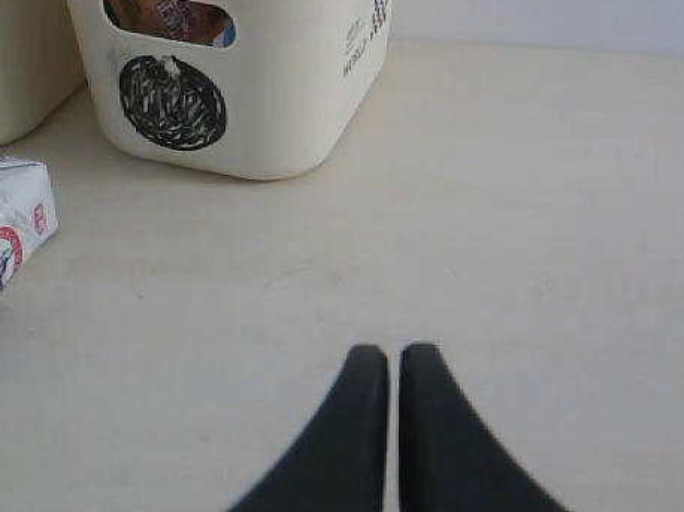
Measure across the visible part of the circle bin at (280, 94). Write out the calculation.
Real size ~ 21.4 cm
Opposite edges: (75, 26), (389, 26)
Size in pixels = 389 - 75 = 314 px
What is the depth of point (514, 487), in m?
0.077
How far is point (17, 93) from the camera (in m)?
0.463
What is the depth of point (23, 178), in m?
0.372
